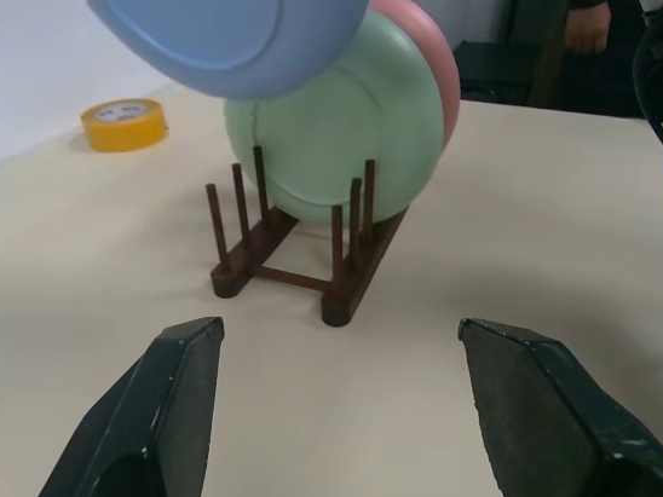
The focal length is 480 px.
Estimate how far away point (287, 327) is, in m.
0.33
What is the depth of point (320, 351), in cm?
31.0
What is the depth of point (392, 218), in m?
0.41
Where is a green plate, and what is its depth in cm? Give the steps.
Position in the image: (373, 108)
Edges: (267, 186), (434, 80)
Size in pixels = √((434 - 267)² + (186 - 80)²) = 198 px
Physical size ≈ 14.3 cm
Depth = focal length · physical size / size in pixels = 480 · 14.3 / 198 = 34.7 cm
